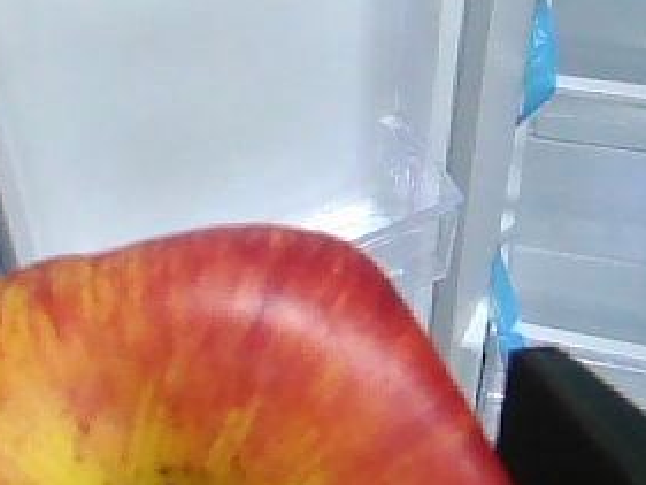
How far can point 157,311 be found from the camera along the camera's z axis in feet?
0.32

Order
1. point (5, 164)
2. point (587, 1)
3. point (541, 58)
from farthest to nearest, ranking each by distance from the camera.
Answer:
point (587, 1) → point (541, 58) → point (5, 164)

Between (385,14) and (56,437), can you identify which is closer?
(56,437)

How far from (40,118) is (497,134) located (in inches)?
17.40

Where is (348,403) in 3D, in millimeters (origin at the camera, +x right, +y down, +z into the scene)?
(2, 13, 98)

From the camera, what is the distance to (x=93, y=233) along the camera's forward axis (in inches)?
28.80

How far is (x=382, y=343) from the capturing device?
0.10 meters

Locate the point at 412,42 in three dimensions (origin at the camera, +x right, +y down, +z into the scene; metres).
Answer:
(0.059, -0.132, 0.753)

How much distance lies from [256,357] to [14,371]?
21mm

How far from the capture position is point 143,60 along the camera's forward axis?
2.171ft

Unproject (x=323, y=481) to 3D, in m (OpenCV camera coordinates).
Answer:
(0.000, 0.020, 0.096)

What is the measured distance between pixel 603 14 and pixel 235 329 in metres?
1.36

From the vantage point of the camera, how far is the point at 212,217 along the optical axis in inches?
30.55

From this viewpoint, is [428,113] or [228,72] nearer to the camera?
[228,72]

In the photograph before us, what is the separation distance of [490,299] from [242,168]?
490mm

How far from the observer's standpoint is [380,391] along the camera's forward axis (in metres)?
0.10

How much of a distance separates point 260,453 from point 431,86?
69.0 cm

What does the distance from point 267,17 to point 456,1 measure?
0.12m

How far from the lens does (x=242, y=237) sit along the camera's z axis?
0.360 feet

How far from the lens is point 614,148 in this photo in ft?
4.72

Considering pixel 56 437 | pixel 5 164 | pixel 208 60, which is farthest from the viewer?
pixel 208 60

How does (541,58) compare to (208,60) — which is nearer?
(208,60)

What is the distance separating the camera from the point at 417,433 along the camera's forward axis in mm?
98
